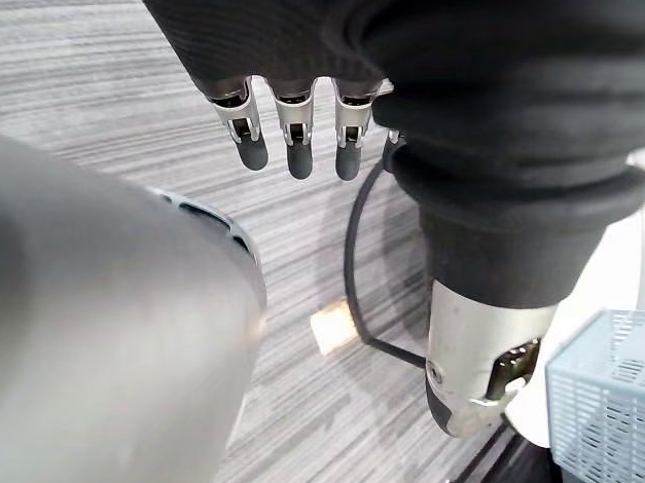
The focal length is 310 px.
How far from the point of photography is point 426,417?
88.0 centimetres

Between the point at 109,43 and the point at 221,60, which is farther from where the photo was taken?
the point at 109,43

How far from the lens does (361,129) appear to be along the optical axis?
6.38 inches

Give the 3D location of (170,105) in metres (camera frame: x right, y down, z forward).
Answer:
(-0.273, -0.245, 0.580)

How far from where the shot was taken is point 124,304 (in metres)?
0.117

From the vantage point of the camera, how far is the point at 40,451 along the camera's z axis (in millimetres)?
85

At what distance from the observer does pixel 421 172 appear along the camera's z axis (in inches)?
2.75

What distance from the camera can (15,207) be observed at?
11.3cm

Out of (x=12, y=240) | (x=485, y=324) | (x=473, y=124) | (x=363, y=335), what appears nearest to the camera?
(x=473, y=124)

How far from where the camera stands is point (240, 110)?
0.134 m

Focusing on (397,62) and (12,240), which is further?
(12,240)

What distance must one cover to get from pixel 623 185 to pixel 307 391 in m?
0.740

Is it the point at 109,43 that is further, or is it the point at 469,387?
the point at 109,43

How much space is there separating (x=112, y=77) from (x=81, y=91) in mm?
55

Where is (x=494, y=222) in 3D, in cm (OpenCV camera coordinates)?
(3.4, -0.4, 6.1)

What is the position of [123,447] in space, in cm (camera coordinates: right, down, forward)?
(-6.5, 6.7, 10.1)

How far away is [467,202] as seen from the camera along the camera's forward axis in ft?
0.204

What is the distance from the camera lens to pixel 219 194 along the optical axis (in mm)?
623

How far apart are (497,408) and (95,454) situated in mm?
125

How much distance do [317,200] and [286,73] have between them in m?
0.649

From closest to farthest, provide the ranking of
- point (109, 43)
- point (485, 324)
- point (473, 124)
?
1. point (473, 124)
2. point (485, 324)
3. point (109, 43)

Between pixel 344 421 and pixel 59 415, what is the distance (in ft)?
2.552

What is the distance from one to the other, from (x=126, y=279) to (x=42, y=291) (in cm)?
2.5
